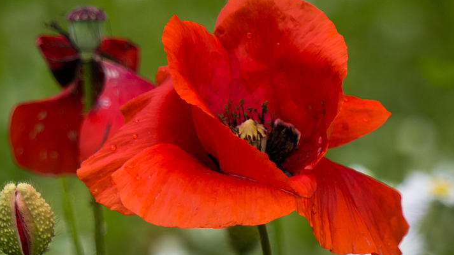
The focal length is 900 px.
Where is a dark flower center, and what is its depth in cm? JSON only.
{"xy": [263, 131], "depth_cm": 23.2}
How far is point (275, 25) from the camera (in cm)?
23.0
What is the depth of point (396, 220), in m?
0.215
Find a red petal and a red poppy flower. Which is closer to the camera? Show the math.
Red petal: pixel (195, 192), depth ≈ 19.5 cm
Red poppy flower: pixel (251, 133), depth ≈ 22.8 cm
Compare the depths: 19.5 < 22.8
Closer to the camera: red petal
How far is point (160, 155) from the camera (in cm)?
20.4
